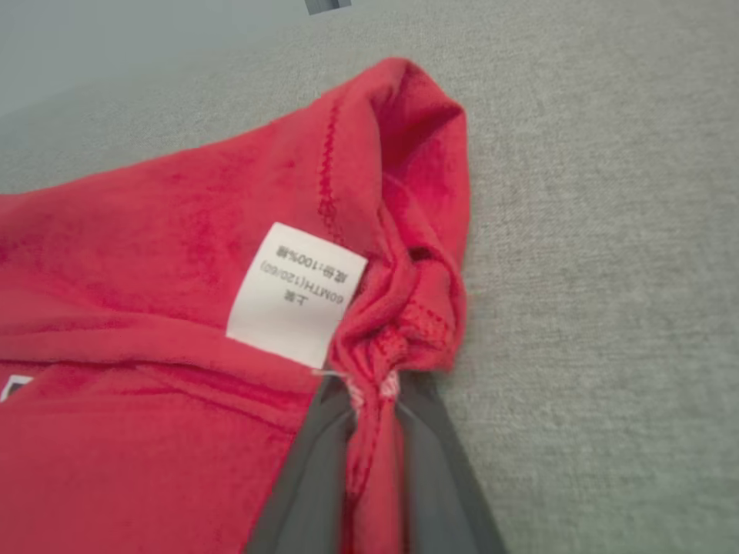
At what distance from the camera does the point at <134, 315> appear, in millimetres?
107 mm
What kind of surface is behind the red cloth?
A plain grey, fabric-like surface
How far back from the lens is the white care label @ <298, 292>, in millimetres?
89 mm
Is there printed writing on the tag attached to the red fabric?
Yes, the tag has writing printed on it.
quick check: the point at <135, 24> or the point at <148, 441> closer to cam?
the point at <148, 441>
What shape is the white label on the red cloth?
Roughly rectangular
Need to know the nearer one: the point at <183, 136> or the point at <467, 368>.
the point at <467, 368>
